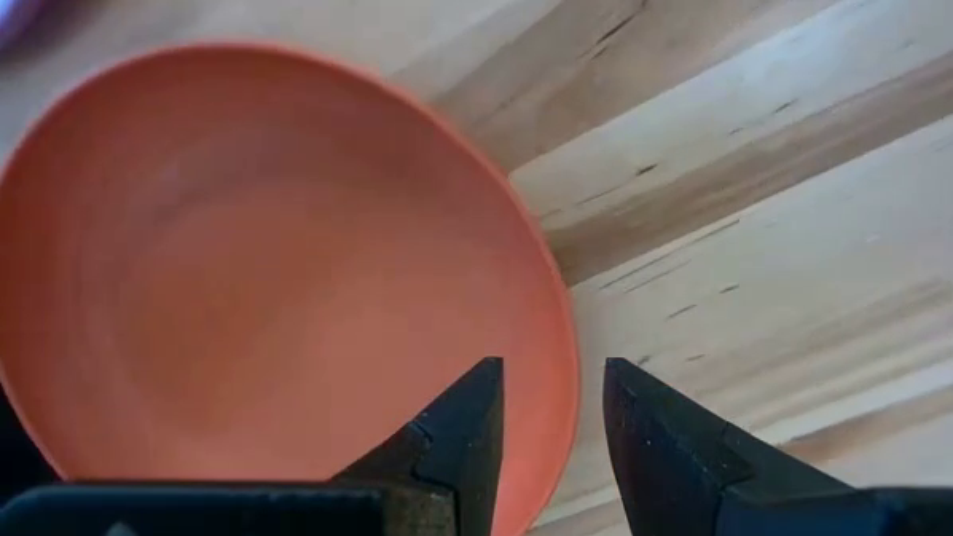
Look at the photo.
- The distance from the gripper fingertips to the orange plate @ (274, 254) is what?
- 126 mm away.
